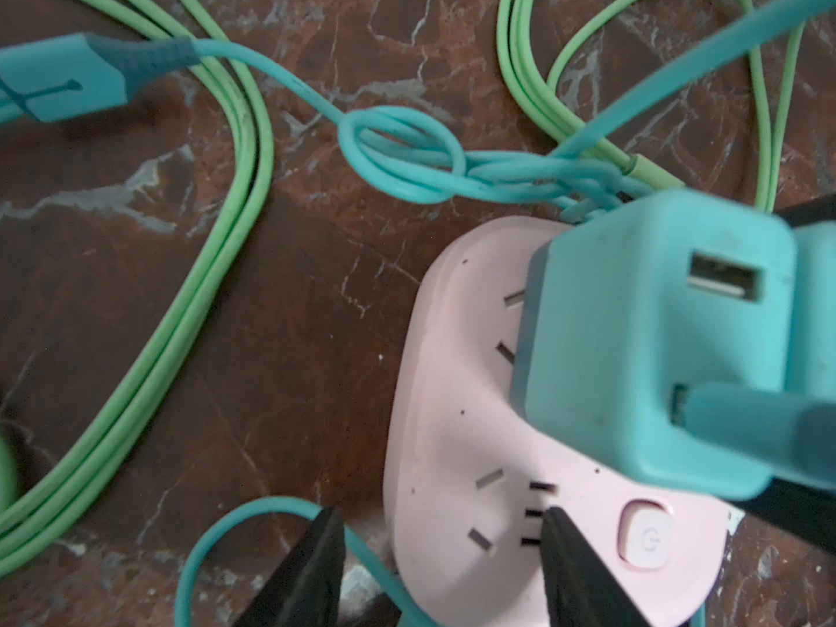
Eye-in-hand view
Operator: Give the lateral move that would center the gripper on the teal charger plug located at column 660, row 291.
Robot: 31 mm to the right, more or less.
